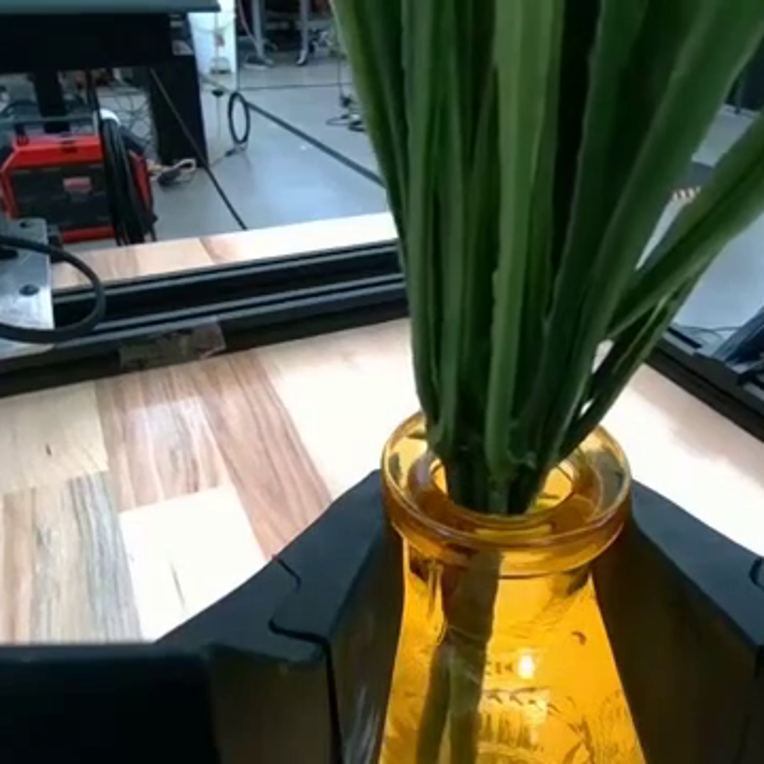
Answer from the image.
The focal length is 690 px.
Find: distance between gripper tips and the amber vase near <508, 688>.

2.8 cm

